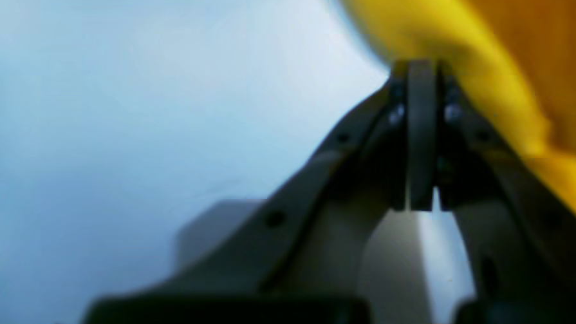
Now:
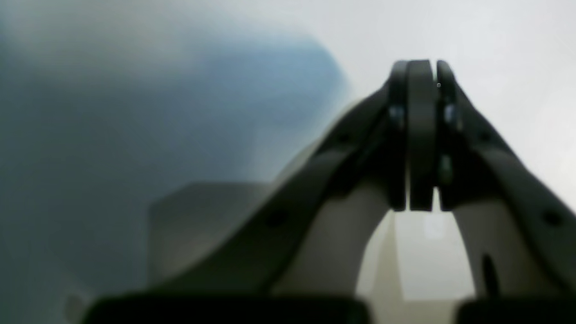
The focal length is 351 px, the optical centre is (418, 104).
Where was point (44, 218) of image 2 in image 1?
out of view
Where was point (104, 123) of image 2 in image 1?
out of view
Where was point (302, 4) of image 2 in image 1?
out of view
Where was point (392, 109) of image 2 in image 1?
on the gripper
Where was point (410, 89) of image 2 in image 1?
on the gripper
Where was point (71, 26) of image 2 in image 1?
out of view
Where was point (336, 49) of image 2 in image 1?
out of view
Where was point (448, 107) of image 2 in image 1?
on the gripper
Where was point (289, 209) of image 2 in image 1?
on the gripper
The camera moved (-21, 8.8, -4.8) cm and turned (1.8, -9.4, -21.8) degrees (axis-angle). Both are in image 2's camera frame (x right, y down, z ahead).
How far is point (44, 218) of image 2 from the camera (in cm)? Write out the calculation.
Same point in image 1: out of view, so can't triangulate
Depth by eye: about 14.8 cm
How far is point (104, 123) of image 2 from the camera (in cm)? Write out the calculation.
Same point in image 1: out of view, so can't triangulate
Depth by eye: about 15.3 cm
